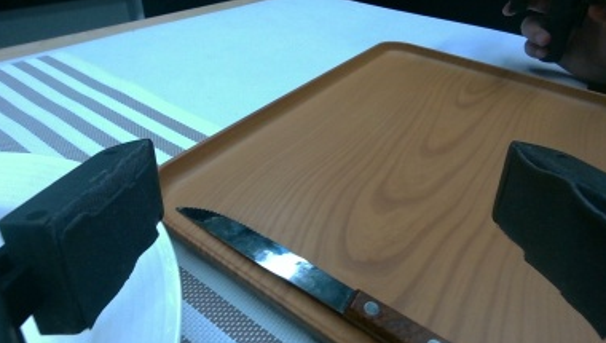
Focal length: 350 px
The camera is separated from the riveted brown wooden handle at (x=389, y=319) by 14.4 cm.
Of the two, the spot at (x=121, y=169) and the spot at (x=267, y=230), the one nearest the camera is the spot at (x=121, y=169).
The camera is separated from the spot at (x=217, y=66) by 37.2 cm.
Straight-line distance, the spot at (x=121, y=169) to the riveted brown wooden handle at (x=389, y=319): 12.0 cm.
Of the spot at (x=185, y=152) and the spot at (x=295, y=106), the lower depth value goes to the spot at (x=185, y=152).
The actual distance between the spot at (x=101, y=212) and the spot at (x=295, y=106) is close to 24.7 cm.
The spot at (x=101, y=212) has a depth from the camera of 6.5 cm.
